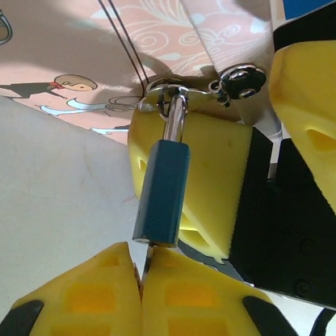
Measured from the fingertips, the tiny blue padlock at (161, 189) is 0.025 m away.
